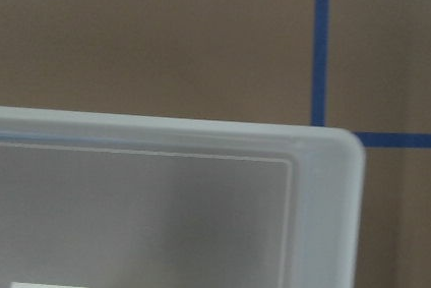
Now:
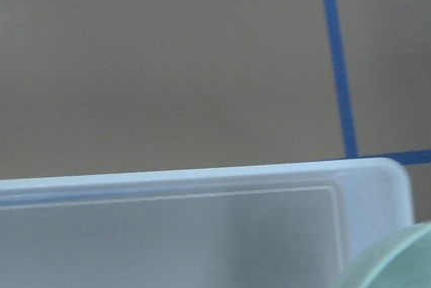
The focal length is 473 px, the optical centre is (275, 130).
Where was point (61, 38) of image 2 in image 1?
out of view
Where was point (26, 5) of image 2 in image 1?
out of view
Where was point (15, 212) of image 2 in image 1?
out of view
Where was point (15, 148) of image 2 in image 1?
out of view
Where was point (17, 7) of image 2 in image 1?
out of view
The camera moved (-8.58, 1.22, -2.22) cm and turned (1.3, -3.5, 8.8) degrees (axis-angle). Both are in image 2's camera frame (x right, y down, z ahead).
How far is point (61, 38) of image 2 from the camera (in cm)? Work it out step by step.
In image 1: out of view, so can't triangulate
Depth ~ 32.4 cm
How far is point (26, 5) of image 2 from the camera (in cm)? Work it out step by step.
In image 1: out of view, so can't triangulate
Depth ~ 32.4 cm
